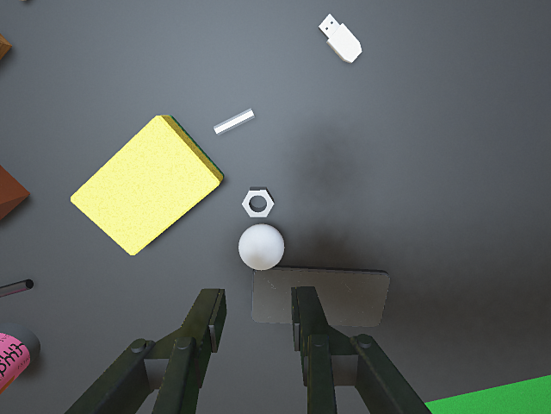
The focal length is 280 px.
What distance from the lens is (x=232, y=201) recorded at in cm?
27.1

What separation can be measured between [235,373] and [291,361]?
2.76 inches

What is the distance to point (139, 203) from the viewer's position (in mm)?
239

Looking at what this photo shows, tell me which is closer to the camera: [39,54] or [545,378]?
[39,54]

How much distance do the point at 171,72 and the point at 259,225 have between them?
0.490ft

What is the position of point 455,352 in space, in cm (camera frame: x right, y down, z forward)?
(21.6, 17.4, 33.6)

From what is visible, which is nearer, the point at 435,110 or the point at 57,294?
the point at 435,110

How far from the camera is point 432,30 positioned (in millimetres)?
227

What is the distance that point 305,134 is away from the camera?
252mm

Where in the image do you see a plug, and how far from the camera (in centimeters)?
[340, 39], 21.9 centimeters

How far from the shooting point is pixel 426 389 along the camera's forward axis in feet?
1.165

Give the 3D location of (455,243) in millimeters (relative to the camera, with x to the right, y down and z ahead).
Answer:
(186, 38, 289)

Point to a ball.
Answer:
(261, 247)

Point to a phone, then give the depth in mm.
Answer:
(334,290), 296 mm

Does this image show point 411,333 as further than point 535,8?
Yes

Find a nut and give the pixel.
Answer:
[255,210]

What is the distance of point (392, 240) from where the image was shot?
287mm

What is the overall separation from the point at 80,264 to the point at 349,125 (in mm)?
301

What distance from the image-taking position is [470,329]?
32.5cm

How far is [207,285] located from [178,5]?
10.05 inches

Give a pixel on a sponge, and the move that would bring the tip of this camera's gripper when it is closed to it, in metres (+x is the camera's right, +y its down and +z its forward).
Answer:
[148, 185], offset (-0.098, -0.061, 0.106)

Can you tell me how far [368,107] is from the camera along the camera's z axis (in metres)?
0.245
